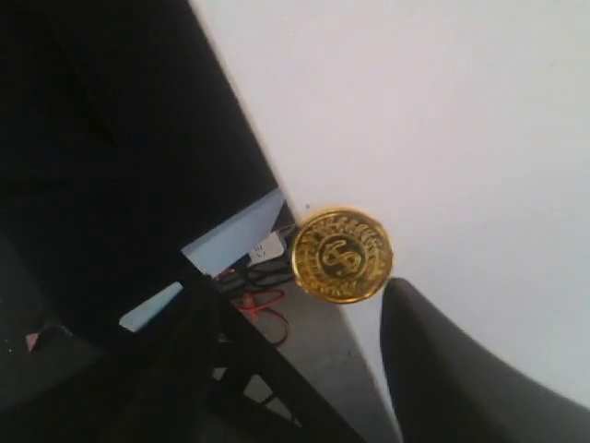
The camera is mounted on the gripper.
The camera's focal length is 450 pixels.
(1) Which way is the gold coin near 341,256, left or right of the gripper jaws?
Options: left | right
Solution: right
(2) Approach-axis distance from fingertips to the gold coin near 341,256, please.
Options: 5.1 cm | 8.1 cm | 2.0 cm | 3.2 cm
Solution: 3.2 cm
